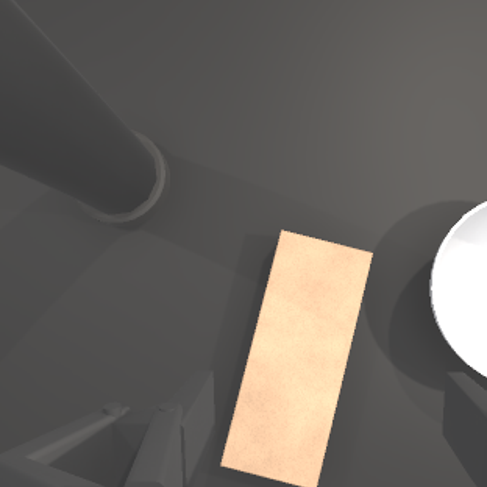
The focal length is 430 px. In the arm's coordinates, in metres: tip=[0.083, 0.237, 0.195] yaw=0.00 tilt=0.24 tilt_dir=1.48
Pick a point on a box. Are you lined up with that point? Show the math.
Box: pixel (297, 361)
Spot straight below the gripper: (306, 350)
Gap right in the picture ~ -0.008 m
Gap up in the picture ~ -0.009 m
Picture right, in the arm's axes = (cos(yaw), sin(yaw)) = (cos(0.00), sin(0.00)) = (1.000, 0.000)
Picture up, in the arm's axes = (-sin(yaw), cos(yaw)) = (0.000, 1.000)
Move = gap right * picture right + gap up * picture up = -0.008 * (1.000, 0.000) + (-0.009) * (0.000, 1.000) = (-0.008, -0.009) m
Goal = tip + move = (0.083, 0.237) + (-0.008, -0.009) = (0.075, 0.228) m
Distance to move = sqrt((-0.008)**2 + (-0.009)**2) = 0.012 m
Lined up (within 0.02 m)? 0.012 < 0.02, so yes
